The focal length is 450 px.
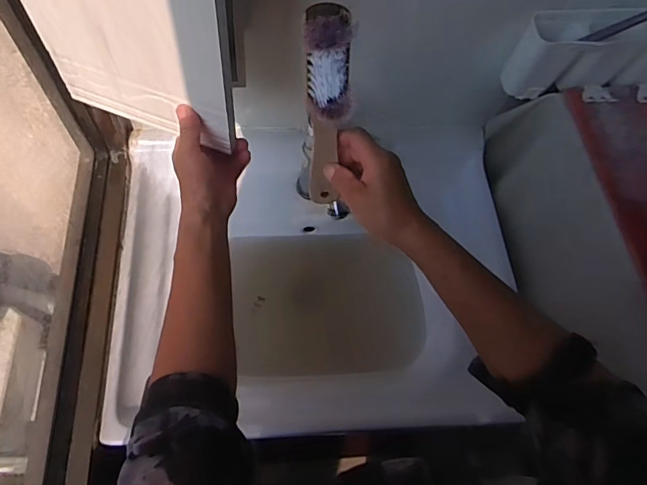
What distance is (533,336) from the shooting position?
1.326 feet

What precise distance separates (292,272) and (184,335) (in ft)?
1.611

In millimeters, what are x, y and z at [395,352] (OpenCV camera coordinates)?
(128, 201, 827)

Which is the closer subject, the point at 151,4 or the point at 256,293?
the point at 151,4

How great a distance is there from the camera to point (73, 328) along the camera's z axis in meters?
0.579

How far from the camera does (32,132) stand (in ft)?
2.382

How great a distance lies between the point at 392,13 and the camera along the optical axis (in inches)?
22.28

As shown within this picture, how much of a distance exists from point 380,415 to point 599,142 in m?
0.466

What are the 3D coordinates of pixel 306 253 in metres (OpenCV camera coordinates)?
(-0.036, 0.022, 0.869)

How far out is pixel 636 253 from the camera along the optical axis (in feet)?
1.795

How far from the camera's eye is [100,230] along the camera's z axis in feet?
2.149

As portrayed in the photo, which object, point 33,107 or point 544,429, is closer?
point 544,429

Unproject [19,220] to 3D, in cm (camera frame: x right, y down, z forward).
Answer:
(-71.5, -5.1, 99.8)

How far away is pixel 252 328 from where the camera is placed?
86.3cm

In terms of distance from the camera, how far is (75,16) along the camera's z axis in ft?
1.258

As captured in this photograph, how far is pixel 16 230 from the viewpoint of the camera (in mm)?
1033

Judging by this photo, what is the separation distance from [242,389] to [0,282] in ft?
2.880

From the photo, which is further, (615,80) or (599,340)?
(615,80)

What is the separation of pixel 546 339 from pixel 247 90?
0.558 metres

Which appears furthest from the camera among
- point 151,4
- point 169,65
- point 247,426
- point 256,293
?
point 256,293

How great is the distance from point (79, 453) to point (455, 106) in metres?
0.723

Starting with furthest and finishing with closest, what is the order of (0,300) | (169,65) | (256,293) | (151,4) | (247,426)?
1. (0,300)
2. (256,293)
3. (247,426)
4. (169,65)
5. (151,4)

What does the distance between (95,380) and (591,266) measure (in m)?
0.663
